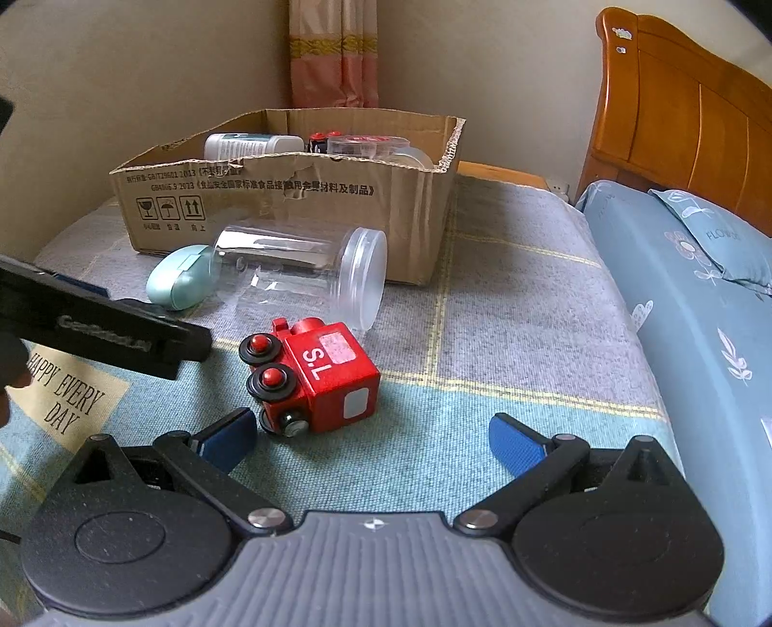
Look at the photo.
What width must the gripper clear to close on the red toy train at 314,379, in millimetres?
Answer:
I'd estimate 49 millimetres.
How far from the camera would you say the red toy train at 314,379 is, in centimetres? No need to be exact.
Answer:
Close to 13 centimetres.
